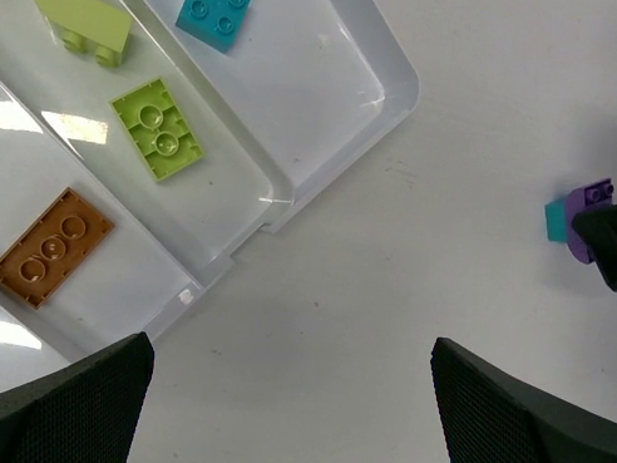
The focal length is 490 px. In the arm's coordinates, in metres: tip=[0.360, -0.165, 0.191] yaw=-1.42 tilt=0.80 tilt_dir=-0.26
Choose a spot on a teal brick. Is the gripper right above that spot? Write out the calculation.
Teal brick: pixel (215, 10)
Spot straight below the gripper: (197, 270)
Error right in the picture ≈ 0.009 m
Error up in the picture ≈ 0.148 m
Picture right, in the arm's axes = (cos(yaw), sin(yaw)) = (cos(-1.42), sin(-1.42)) = (0.150, -0.989)
Picture up, in the arm's axes = (-sin(yaw), cos(yaw)) = (0.989, 0.150)
Move = error right · picture right + error up · picture up = 0.009 · (0.150, -0.989) + 0.148 · (0.989, 0.150) = (0.148, 0.013) m
Goal = tip + move = (0.360, -0.165) + (0.148, 0.013) = (0.508, -0.152) m
Length of the move = √(0.148² + 0.013²) = 0.149 m
Lined up (within 0.02 m)? 0.149 ≥ 0.02, so no
